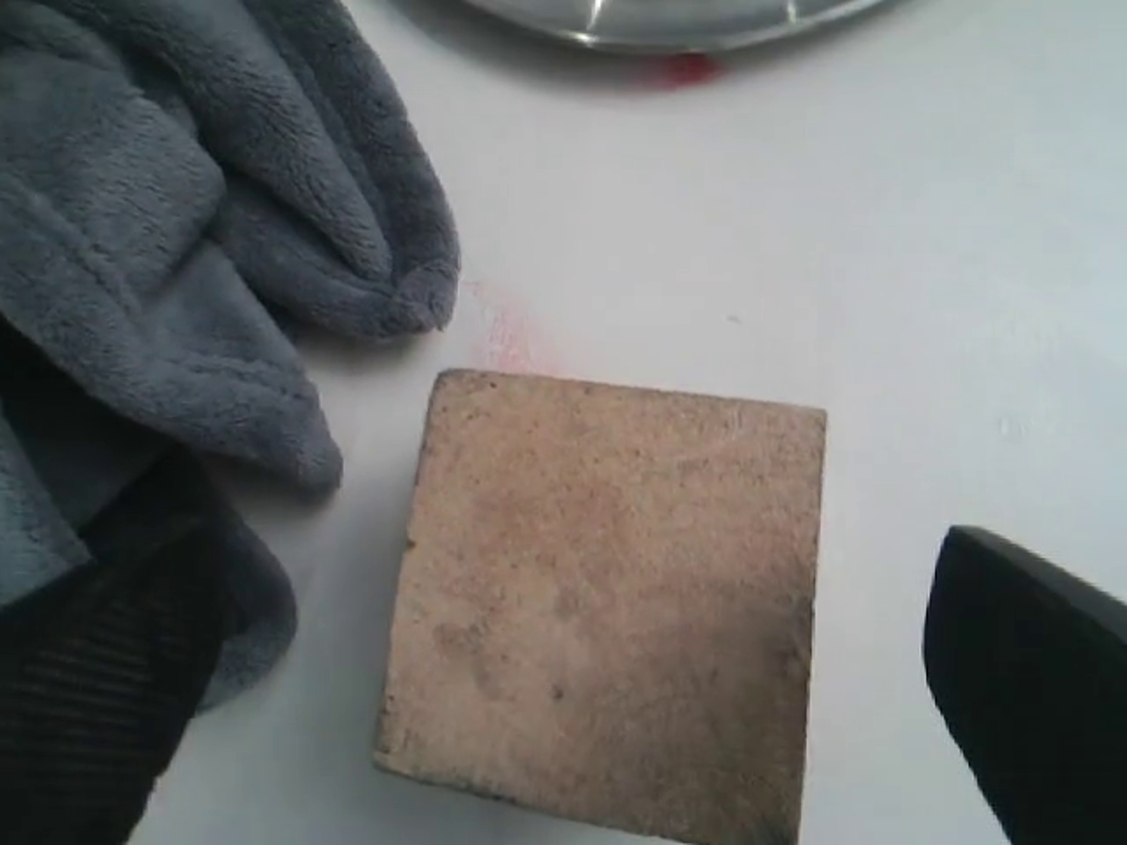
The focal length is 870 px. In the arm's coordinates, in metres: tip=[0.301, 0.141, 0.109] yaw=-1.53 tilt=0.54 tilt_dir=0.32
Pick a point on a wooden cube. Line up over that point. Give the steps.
Wooden cube: at (608, 601)
Spot straight below the gripper: (598, 607)
Offset right in the image ≈ 0.001 m
Offset up in the image ≈ 0.001 m
Image right, in the arm's axes = (cos(yaw), sin(yaw)) = (cos(-1.53), sin(-1.53)) = (0.041, -0.999)
Image up, in the arm's axes = (-sin(yaw), cos(yaw)) = (0.999, 0.041)
Move = offset right × image right + offset up × image up = 0.001 × (0.041, -0.999) + 0.001 × (0.999, 0.041) = (0.001, -0.001) m
New position = tip + move = (0.301, 0.141) + (0.001, -0.001) = (0.302, 0.140) m
Length of the move = √(0.001² + (-0.001)²) = 0.001 m
Lined up to begin with (within 0.02 m)? 0.001 < 0.02, so yes
